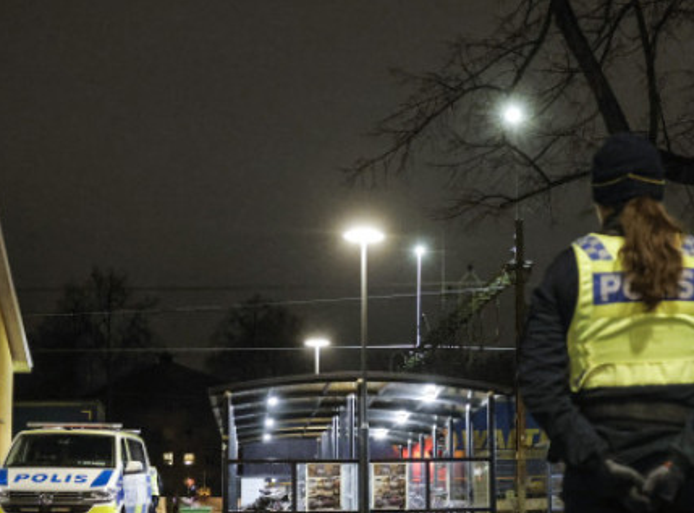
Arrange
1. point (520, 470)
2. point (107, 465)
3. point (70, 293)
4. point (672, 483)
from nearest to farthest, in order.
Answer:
point (672, 483)
point (107, 465)
point (520, 470)
point (70, 293)

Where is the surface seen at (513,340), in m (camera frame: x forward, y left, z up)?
(34.59, -4.79, -2.42)

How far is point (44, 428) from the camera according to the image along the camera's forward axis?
73.0 ft

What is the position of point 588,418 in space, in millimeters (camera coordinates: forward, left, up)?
(3389, -686, -462)

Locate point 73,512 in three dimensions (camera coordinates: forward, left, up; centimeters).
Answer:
(2070, 447, -426)

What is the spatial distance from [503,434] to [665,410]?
1591 inches

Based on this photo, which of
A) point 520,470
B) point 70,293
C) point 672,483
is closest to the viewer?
point 672,483

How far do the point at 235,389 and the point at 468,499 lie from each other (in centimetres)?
549

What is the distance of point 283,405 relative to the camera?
2618cm

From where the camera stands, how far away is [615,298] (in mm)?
3403

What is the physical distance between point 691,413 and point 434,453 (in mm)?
31288

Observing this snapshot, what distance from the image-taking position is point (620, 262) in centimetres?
344

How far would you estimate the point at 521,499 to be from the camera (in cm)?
3216

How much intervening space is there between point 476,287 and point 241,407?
14.3 m

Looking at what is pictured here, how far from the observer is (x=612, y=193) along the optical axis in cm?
363

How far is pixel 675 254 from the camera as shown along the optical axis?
3.40 m

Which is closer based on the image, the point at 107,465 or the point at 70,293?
the point at 107,465

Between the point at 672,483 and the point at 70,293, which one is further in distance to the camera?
the point at 70,293

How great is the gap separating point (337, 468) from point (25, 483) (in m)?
7.83

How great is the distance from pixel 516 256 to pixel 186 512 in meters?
11.5

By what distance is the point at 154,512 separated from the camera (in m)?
29.4

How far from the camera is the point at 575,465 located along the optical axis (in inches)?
128
